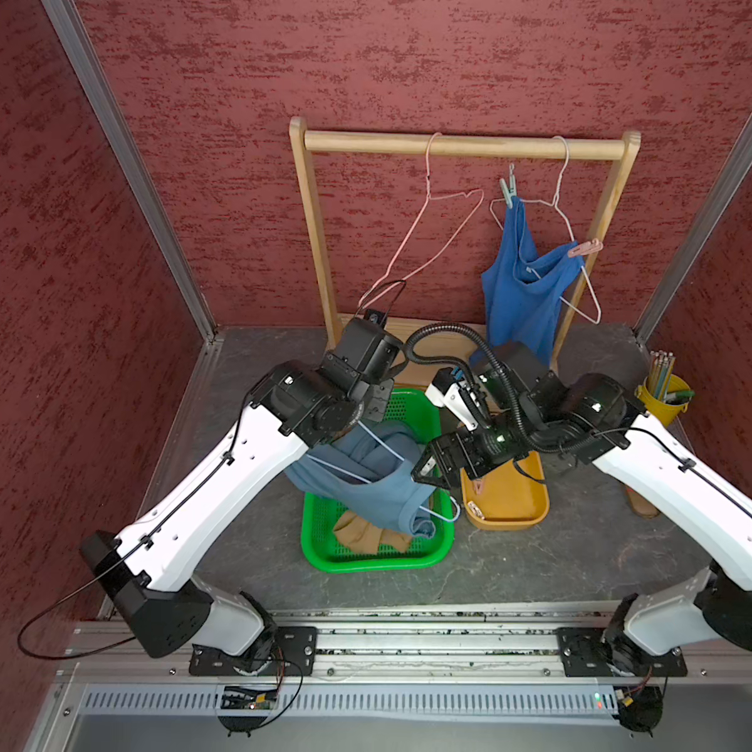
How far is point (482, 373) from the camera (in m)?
0.501
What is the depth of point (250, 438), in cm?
43.7
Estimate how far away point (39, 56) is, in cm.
69.8
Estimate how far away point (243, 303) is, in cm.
120.3
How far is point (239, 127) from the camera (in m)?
0.859
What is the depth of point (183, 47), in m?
0.761
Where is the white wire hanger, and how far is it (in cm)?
(597, 321), 74.4 cm
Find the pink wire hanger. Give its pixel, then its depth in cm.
(480, 191), 94.6 cm
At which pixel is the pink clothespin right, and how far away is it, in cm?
(591, 247), 72.9 cm
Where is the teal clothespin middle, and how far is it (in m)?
(510, 194), 0.867 m
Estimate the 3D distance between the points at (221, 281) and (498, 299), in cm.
68.7
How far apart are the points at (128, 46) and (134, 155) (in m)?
0.188
